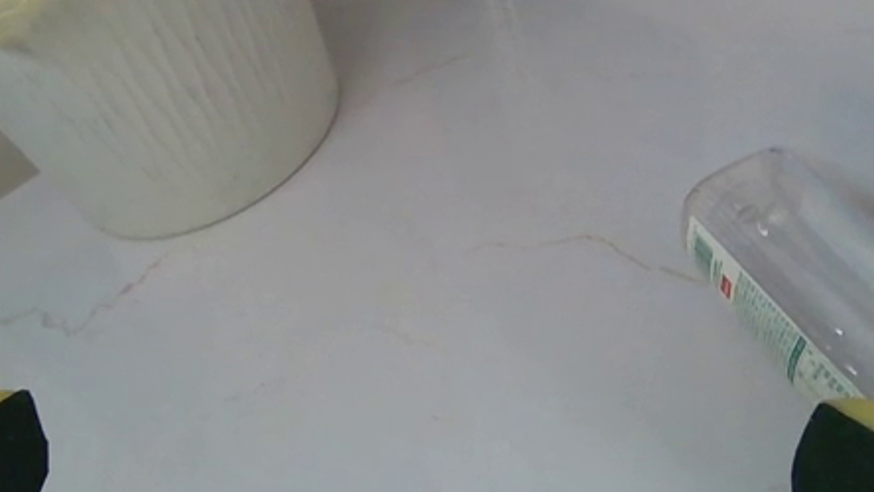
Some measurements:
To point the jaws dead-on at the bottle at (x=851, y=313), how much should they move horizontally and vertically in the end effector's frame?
Shift 0.18 m to the right and 0.12 m down.
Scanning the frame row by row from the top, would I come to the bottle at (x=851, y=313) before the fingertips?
Yes.
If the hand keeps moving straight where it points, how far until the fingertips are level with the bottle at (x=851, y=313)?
Looks like 0.18 m.
